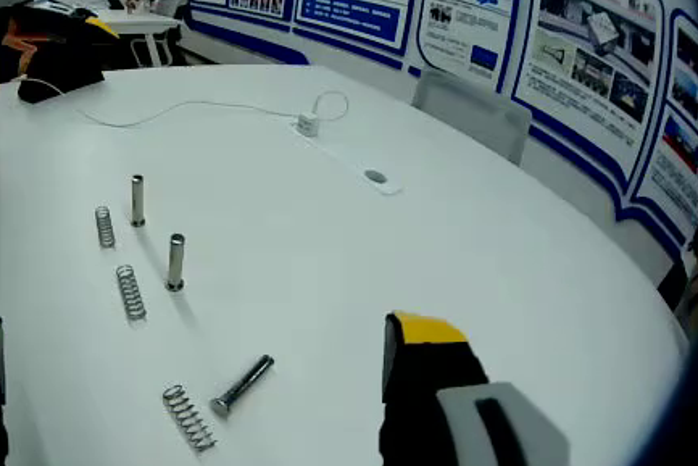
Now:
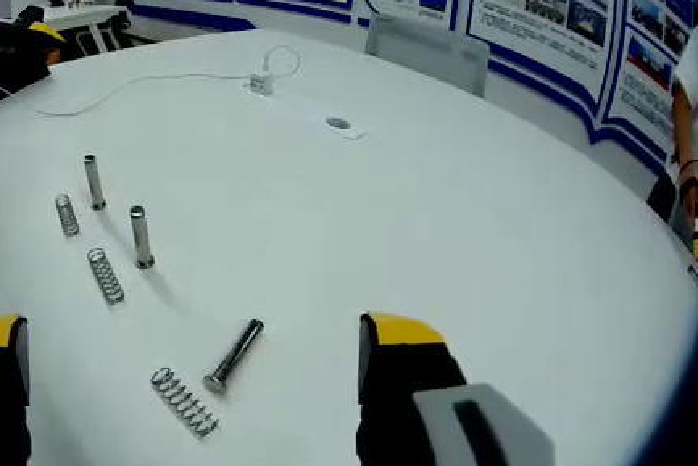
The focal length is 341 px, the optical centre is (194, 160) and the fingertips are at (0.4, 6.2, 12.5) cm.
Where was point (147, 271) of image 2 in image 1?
[175, 294]
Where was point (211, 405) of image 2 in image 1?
[213, 426]
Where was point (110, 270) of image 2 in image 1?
[135, 287]
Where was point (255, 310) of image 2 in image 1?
[267, 346]
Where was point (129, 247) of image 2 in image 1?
[162, 269]
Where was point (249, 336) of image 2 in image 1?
[259, 369]
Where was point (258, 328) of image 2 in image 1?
[268, 363]
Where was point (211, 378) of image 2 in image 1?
[218, 401]
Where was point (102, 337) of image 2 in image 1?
[120, 350]
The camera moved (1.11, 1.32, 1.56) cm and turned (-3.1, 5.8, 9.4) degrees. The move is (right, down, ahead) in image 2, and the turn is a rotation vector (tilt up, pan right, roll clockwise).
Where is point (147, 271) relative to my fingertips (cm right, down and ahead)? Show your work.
Same point in image 1: (175, 294)
Lens distortion: too large to triangulate
Depth by eye ≈ 26.8 cm
Right of the camera ≈ -3.8 cm
Down from the camera ≈ 9.2 cm
From the fingertips = (right, down, depth) - fingertips = (-3.8, 9.2, 26.8) - (0.4, 6.2, 12.5) = (-4.2, 3.0, 14.3) cm
Would the fingertips close on that exact spot? no
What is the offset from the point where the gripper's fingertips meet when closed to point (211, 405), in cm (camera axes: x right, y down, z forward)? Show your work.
Same point in image 1: (213, 426)
Lens distortion: too large to triangulate
Depth by eye ≈ 17.0 cm
Right of the camera ≈ 1.1 cm
Down from the camera ≈ 15.1 cm
From the fingertips = (right, down, depth) - fingertips = (1.1, 15.1, 17.0) - (0.4, 6.2, 12.5) = (0.7, 8.9, 4.5) cm
Would the fingertips close on that exact spot? no
